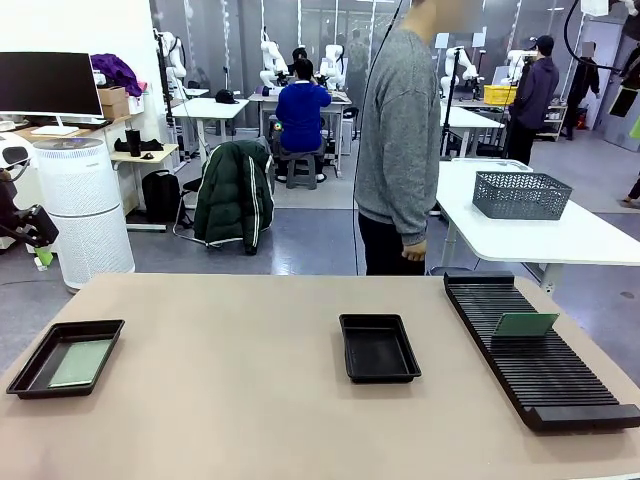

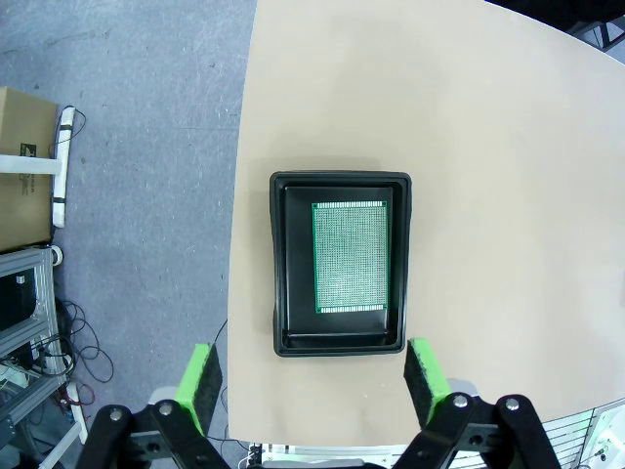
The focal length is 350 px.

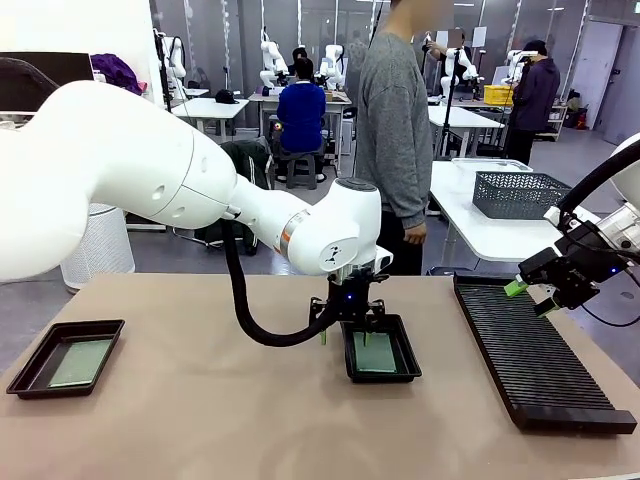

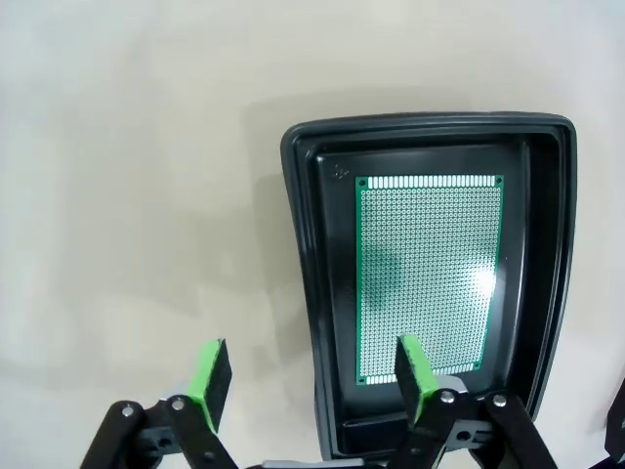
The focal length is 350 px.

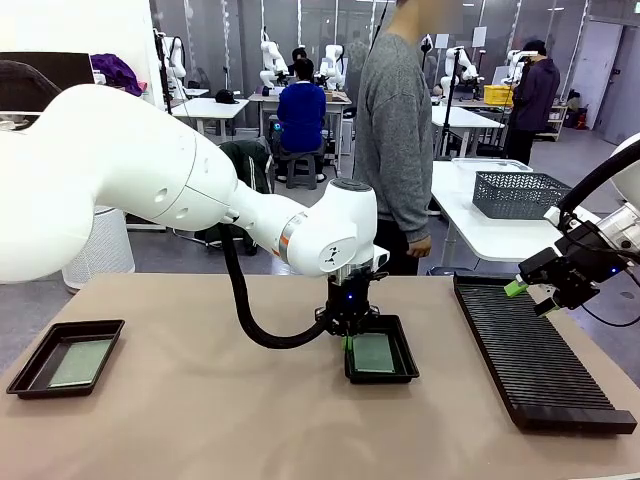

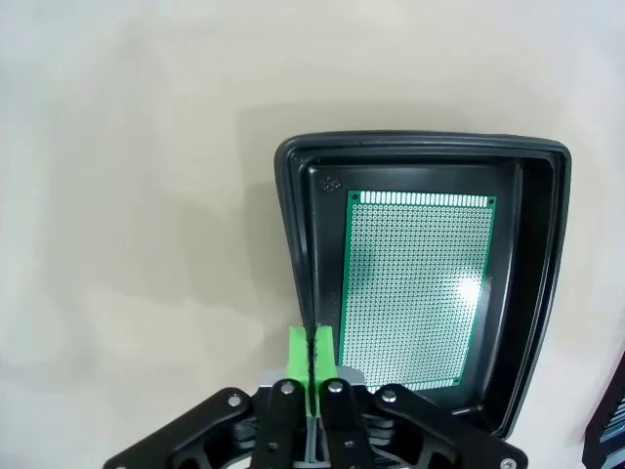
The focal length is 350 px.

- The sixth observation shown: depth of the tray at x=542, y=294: 15.6 cm
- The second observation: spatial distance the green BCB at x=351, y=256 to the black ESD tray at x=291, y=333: 10.7 cm
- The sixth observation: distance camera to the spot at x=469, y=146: 13.3 cm
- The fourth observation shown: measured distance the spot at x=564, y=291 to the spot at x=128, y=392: 27.1 cm
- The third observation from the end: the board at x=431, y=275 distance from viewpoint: 17.8 cm
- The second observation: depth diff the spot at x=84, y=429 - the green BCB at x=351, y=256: 94.9 cm
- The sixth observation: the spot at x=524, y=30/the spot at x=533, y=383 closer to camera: the spot at x=524, y=30
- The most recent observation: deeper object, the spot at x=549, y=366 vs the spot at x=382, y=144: the spot at x=549, y=366
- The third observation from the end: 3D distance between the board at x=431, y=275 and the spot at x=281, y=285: 7.8 cm
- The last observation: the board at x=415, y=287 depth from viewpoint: 17.9 cm
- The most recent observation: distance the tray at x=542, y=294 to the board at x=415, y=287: 7.0 cm
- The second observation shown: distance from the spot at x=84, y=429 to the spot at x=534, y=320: 190.5 cm
